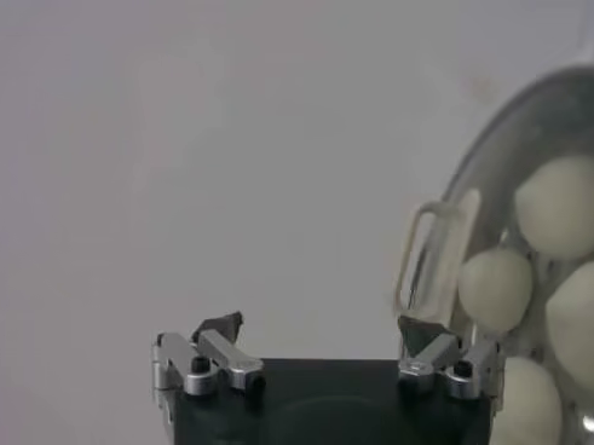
From the camera's point of view, is the steamer seen at <545, 133> more than 60 centimetres away? no
Find the real distance, not the image one, between point <378, 100> and the steamer seen at <545, 133>. (Unit: cm) Reply in plain English. 34.2 centimetres or so.
From the camera, how far is point <178, 240>? (Unit: cm) Reply in plain English. Its depth is about 62.1 centimetres.
Out of point <390, 48> and point <522, 277>, which one is the farther away? Reply in plain English. The more distant is point <390, 48>.
